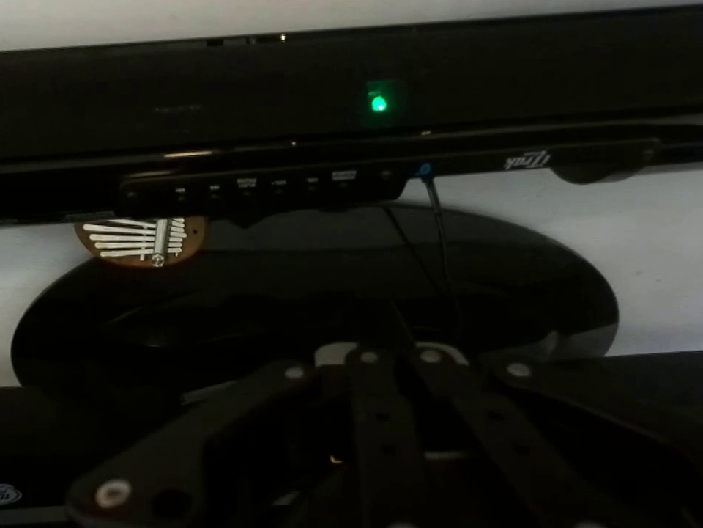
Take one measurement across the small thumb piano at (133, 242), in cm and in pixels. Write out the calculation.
Physical size ≈ 6.4 cm
Opposite edges: (84, 244), (204, 241)
Size in pixels = √((204 - 84)² + (244 - 241)²) = 120 px
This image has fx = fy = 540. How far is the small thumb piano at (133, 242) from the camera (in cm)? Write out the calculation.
Depth = focal length × physical size / size in pixels = 540 × 6.4 / 120 = 28.8 cm
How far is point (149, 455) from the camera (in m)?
0.094
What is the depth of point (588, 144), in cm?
21.4
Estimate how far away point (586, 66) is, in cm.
22.4
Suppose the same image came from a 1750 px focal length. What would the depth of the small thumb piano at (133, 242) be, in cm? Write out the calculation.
Depth = focal length × physical size / size in pixels = 1750 × 6.4 / 120 = 93.3 cm
